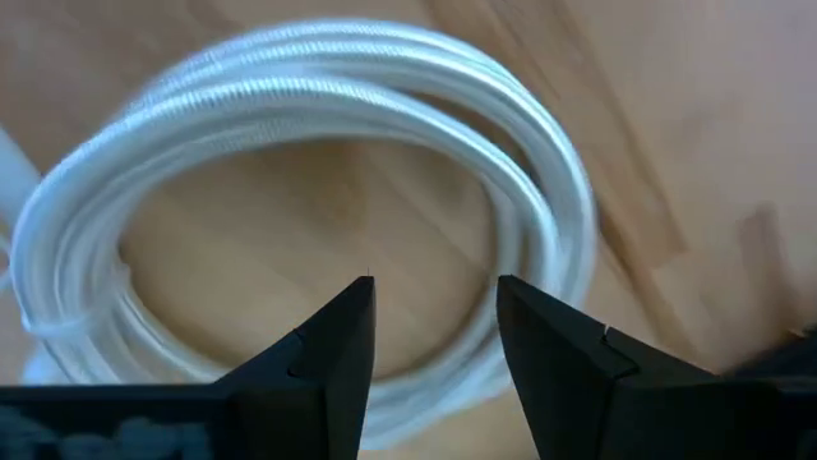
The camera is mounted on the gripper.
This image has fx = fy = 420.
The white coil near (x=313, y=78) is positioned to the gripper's left.
